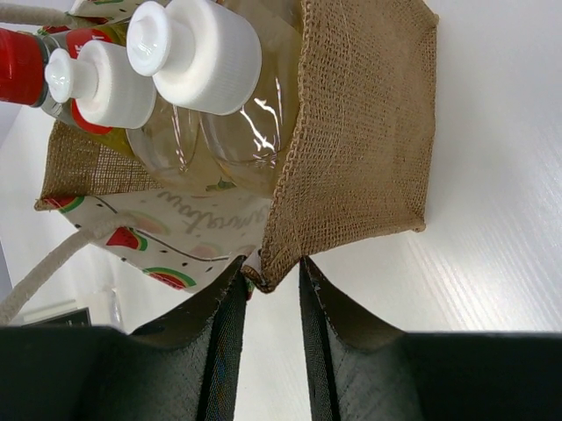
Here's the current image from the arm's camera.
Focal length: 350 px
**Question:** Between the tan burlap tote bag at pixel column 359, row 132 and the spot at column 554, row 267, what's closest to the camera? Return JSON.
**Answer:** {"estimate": "tan burlap tote bag at pixel column 359, row 132"}

